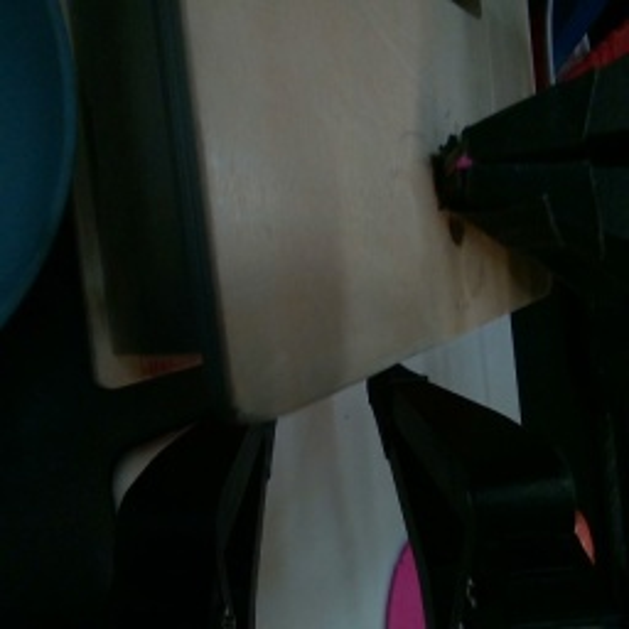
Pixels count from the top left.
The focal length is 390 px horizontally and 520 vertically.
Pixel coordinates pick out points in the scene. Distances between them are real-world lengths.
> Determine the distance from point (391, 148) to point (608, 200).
I'd say 59 mm.
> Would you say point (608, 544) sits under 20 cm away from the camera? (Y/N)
N
